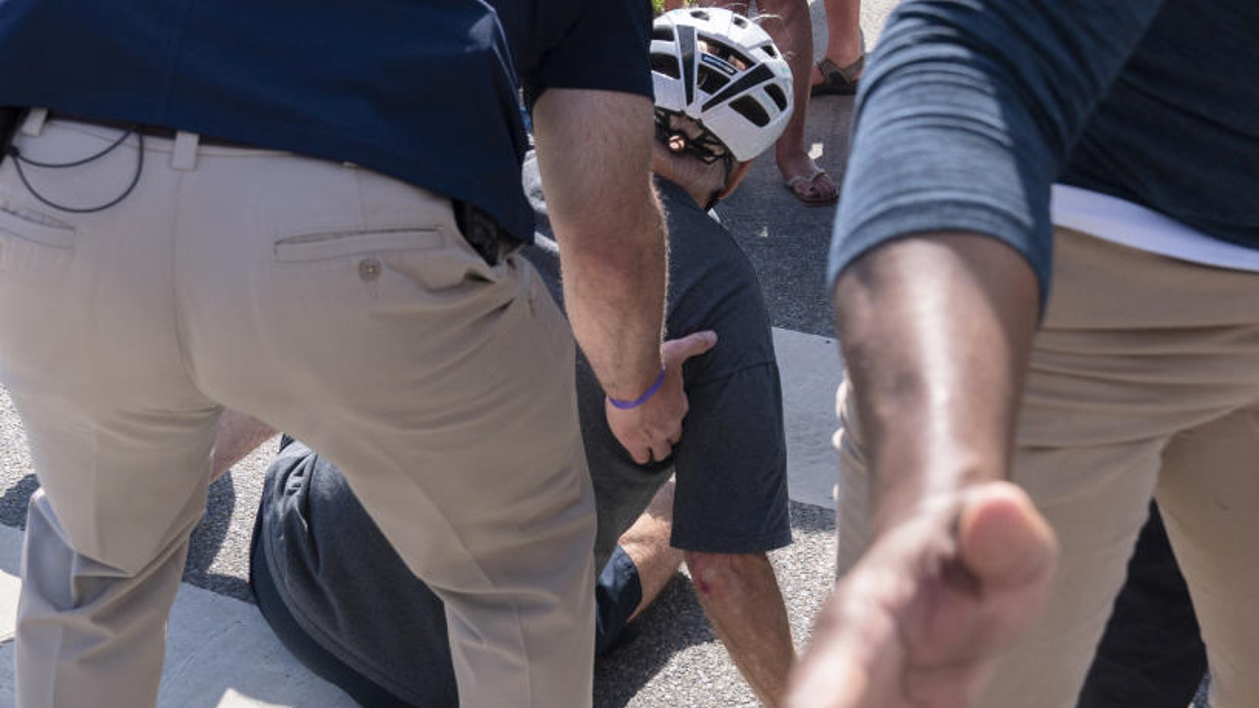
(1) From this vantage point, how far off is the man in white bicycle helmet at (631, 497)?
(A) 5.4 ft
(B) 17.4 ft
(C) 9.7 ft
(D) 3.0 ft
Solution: (C) 9.7 ft
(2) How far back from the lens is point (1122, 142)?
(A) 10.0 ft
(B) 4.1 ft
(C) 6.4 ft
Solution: (C) 6.4 ft
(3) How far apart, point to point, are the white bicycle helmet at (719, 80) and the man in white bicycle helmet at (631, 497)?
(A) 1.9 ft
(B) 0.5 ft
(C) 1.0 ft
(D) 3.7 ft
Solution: (A) 1.9 ft
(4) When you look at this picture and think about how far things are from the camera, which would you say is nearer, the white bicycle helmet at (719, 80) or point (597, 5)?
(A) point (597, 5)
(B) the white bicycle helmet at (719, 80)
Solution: (A) point (597, 5)
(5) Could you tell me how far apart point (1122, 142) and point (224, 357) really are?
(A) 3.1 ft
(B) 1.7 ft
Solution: (A) 3.1 ft
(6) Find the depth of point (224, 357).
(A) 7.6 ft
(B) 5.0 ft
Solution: (A) 7.6 ft
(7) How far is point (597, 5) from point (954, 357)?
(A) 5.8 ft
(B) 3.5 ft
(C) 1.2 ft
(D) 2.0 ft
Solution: (B) 3.5 ft
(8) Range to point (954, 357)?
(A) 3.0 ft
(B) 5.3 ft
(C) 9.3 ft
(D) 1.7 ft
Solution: (B) 5.3 ft
